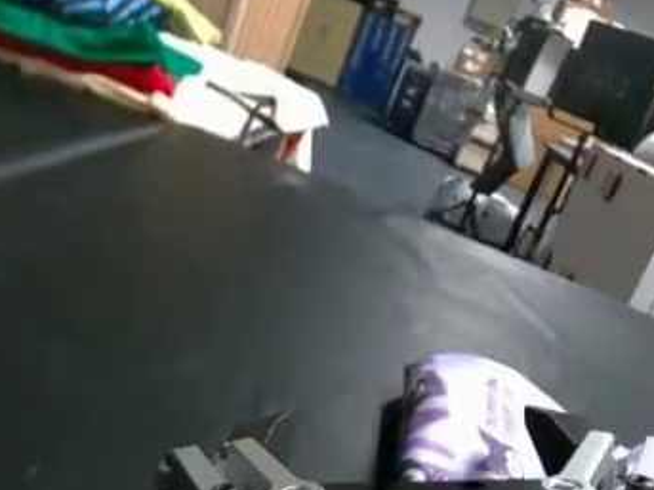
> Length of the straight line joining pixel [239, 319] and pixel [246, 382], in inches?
2.5in
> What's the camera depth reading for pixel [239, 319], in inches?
13.9in
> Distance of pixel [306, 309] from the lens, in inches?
15.2in
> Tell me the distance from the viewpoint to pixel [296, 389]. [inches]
11.7in
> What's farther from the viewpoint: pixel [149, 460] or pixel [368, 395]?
pixel [368, 395]
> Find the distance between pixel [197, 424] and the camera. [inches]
10.1in
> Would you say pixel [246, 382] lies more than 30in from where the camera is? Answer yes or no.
no
